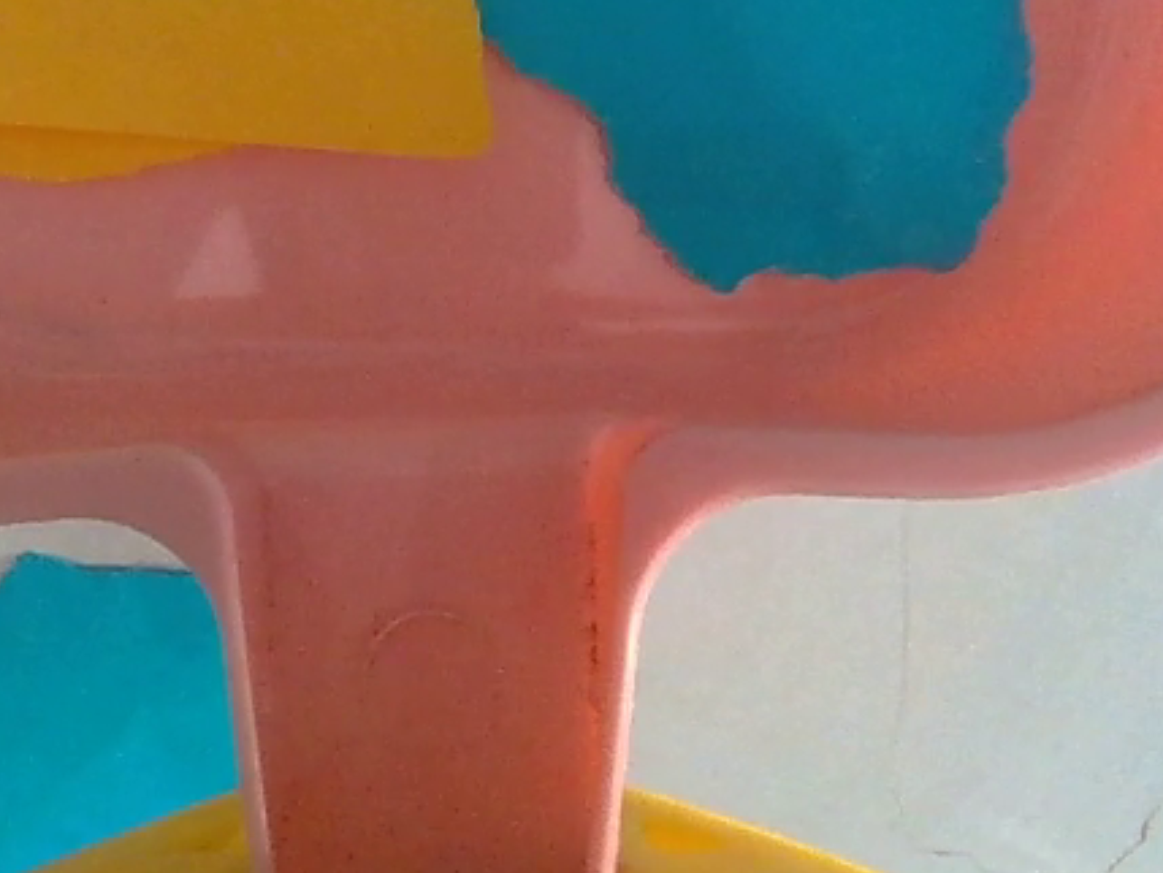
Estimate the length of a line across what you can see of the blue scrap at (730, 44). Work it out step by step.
Physical size ≈ 4.6 cm
Edge pixels: (497, 44), (1028, 44)
Size in pixels = 1028 − 497 = 531 px
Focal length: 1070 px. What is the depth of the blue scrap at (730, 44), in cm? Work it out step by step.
Depth = focal length × physical size ÷ size in pixels = 1070 × 4.6 ÷ 531 = 9.3 cm
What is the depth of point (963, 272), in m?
0.093
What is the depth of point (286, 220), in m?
0.097
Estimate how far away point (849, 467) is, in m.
0.062
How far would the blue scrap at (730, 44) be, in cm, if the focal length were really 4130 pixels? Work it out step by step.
Depth = focal length × physical size ÷ size in pixels = 4130 × 4.6 ÷ 531 = 35.8 cm
